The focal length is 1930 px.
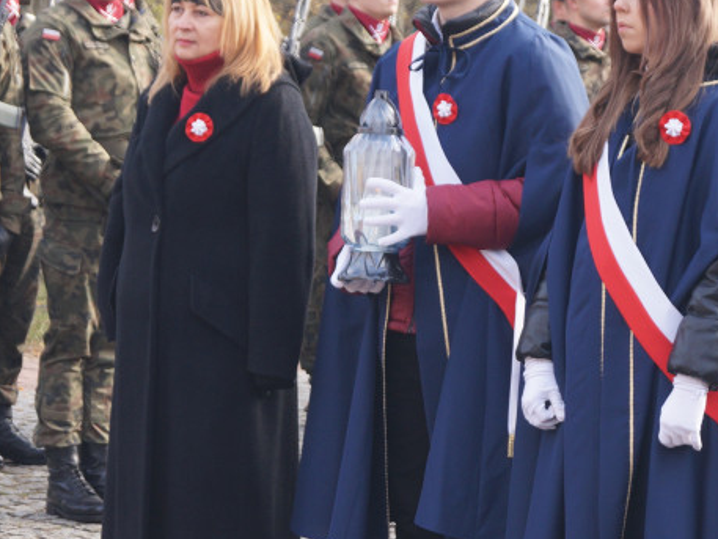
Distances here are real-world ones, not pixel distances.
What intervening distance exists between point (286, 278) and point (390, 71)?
2.19 ft

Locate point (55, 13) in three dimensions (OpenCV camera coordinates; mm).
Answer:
(-1382, -1167, 8923)

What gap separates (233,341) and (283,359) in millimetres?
159

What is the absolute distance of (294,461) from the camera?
19.0ft

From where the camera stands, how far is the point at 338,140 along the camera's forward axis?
9.40 m

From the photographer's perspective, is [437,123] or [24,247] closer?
[437,123]

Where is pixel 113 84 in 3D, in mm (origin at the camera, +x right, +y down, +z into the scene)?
(-1121, -848, 8932)

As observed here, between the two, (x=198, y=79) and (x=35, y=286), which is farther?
(x=35, y=286)

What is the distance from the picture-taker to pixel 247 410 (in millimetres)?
5640

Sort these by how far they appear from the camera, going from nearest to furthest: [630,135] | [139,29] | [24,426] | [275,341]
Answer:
[630,135], [275,341], [139,29], [24,426]

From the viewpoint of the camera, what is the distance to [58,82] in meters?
8.76

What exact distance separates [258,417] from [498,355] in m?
0.87

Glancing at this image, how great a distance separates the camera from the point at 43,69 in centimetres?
873

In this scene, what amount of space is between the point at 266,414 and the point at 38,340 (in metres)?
10.00

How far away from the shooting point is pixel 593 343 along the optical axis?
4.63 metres

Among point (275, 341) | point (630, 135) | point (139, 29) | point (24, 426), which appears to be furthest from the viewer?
point (24, 426)

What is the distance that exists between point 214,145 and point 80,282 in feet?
10.5

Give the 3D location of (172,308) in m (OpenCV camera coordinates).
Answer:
(-0.55, 0.12, 5.68)

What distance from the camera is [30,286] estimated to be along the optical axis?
959 centimetres

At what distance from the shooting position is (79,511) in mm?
8581

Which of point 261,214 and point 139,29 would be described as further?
point 139,29

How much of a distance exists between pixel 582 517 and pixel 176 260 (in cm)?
166

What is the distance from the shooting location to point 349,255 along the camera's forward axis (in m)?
5.23
